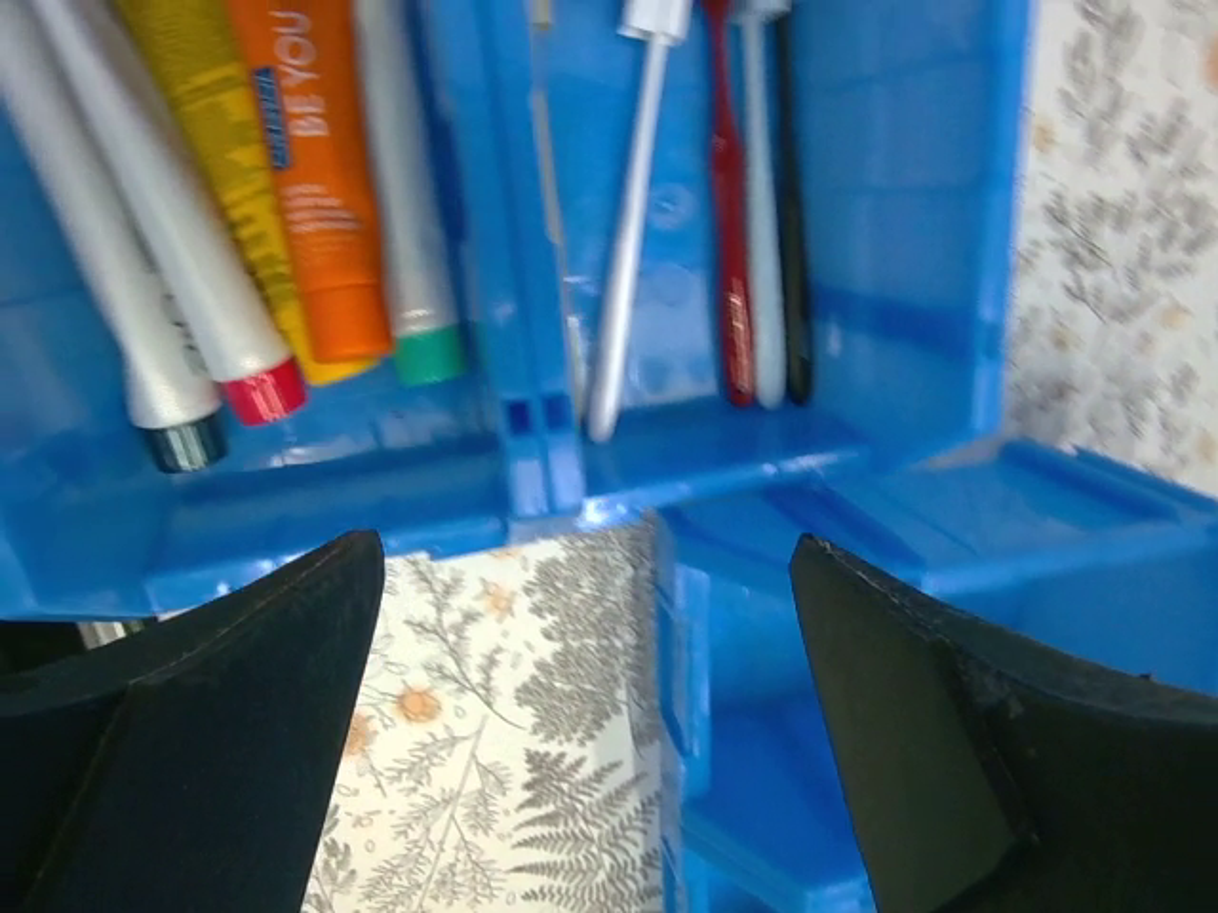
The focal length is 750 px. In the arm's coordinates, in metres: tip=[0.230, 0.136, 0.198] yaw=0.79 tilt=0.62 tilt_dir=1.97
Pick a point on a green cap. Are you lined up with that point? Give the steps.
Green cap: pixel (429, 356)
Where the gripper would land if lowered straight down: (525, 454)
Error right in the picture ≈ -0.022 m
Error up in the picture ≈ 0.016 m
Picture right, in the arm's axes = (cos(yaw), sin(yaw)) = (cos(0.79), sin(0.79)) = (0.704, 0.710)
Picture up, in the arm's axes = (-sin(yaw), cos(yaw)) = (-0.710, 0.704)
Move = error right × picture right + error up × picture up = -0.022 × (0.704, 0.710) + 0.016 × (-0.710, 0.704) = (-0.027, -0.004) m
Target = tip + move = (0.230, 0.136) + (-0.027, -0.004) = (0.203, 0.132) m
Distance to move = √((-0.027)² + (-0.004)²) = 0.027 m
Lined up (within 0.02 m)? 0.027 ≥ 0.02, so no
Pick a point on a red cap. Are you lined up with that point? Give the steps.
Red cap: pixel (263, 398)
Where the gripper would land if lowered straight down: (525, 454)
Error right in the picture ≈ -0.081 m
Error up in the picture ≈ 0.002 m
Picture right, in the arm's axes = (cos(yaw), sin(yaw)) = (cos(0.79), sin(0.79)) = (0.704, 0.710)
Picture up, in the arm's axes = (-sin(yaw), cos(yaw)) = (-0.710, 0.704)
Move = error right × picture right + error up × picture up = -0.081 × (0.704, 0.710) + 0.002 × (-0.710, 0.704) = (-0.058, -0.056) m
Target = tip + move = (0.230, 0.136) + (-0.058, -0.056) = (0.172, 0.080) m
Distance to move = √((-0.058)² + (-0.056)²) = 0.081 m
Lined up (within 0.02 m)? 0.081 ≥ 0.02, so no
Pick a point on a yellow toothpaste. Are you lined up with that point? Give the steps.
Yellow toothpaste: pixel (183, 37)
Where the gripper would land if lowered straight down: (525, 454)
Error right in the picture ≈ -0.094 m
Error up in the picture ≈ 0.122 m
Picture right, in the arm's axes = (cos(yaw), sin(yaw)) = (cos(0.79), sin(0.79)) = (0.704, 0.710)
Picture up, in the arm's axes = (-sin(yaw), cos(yaw)) = (-0.710, 0.704)
Move = error right × picture right + error up × picture up = -0.094 × (0.704, 0.710) + 0.122 × (-0.710, 0.704) = (-0.153, 0.019) m
Target = tip + move = (0.230, 0.136) + (-0.153, 0.019) = (0.077, 0.155) m
Distance to move = √((-0.153)² + 0.019²) = 0.154 m
Lined up (within 0.02 m)? 0.154 ≥ 0.02, so no
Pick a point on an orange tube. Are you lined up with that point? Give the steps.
Orange tube: pixel (297, 42)
Where the gripper would land if lowered straight down: (525, 454)
Error right in the picture ≈ -0.057 m
Error up in the picture ≈ 0.117 m
Picture right, in the arm's axes = (cos(yaw), sin(yaw)) = (cos(0.79), sin(0.79)) = (0.704, 0.710)
Picture up, in the arm's axes = (-sin(yaw), cos(yaw)) = (-0.710, 0.704)
Move = error right × picture right + error up × picture up = -0.057 × (0.704, 0.710) + 0.117 × (-0.710, 0.704) = (-0.123, 0.042) m
Target = tip + move = (0.230, 0.136) + (-0.123, 0.042) = (0.107, 0.178) m
Distance to move = √((-0.123)² + 0.042²) = 0.130 m
Lined up (within 0.02 m)? 0.130 ≥ 0.02, so no
